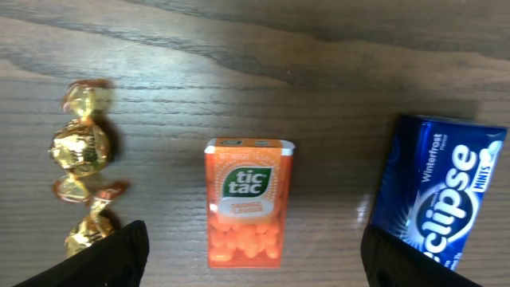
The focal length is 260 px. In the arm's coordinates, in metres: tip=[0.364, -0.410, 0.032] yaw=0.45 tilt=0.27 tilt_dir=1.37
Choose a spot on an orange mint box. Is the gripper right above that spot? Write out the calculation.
Orange mint box: at (249, 163)
Going straight down, the gripper lands at: (245, 210)
Gap right in the image ≈ 0.002 m
Gap up in the image ≈ 0.023 m
Image right, in the arm's axes = (cos(yaw), sin(yaw)) = (cos(0.45), sin(0.45)) = (0.900, 0.435)
Image up, in the arm's axes = (-sin(yaw), cos(yaw)) = (-0.435, 0.900)
Move = gap right × image right + gap up × image up = 0.002 × (0.900, 0.435) + 0.023 × (-0.435, 0.900) = (-0.008, 0.022) m
Target = tip + move = (0.364, -0.410) + (-0.008, 0.022) = (0.356, -0.388) m
Length of the move = √((-0.008)² + 0.022²) = 0.023 m
Lined up (within 0.02 m)? 0.023 ≥ 0.02, so no
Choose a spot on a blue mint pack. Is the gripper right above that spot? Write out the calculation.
Blue mint pack: at (445, 148)
Going straight down, the gripper lands at: (245, 210)
Gap right in the image ≈ 0.083 m
Gap up in the image ≈ 0.030 m
Image right, in the arm's axes = (cos(yaw), sin(yaw)) = (cos(0.45), sin(0.45)) = (0.900, 0.435)
Image up, in the arm's axes = (-sin(yaw), cos(yaw)) = (-0.435, 0.900)
Move = gap right × image right + gap up × image up = 0.083 × (0.900, 0.435) + 0.030 × (-0.435, 0.900) = (0.062, 0.063) m
Target = tip + move = (0.364, -0.410) + (0.062, 0.063) = (0.426, -0.347) m
Length of the move = √(0.062² + 0.063²) = 0.088 m
Lined up (within 0.02 m)? 0.088 ≥ 0.02, so no
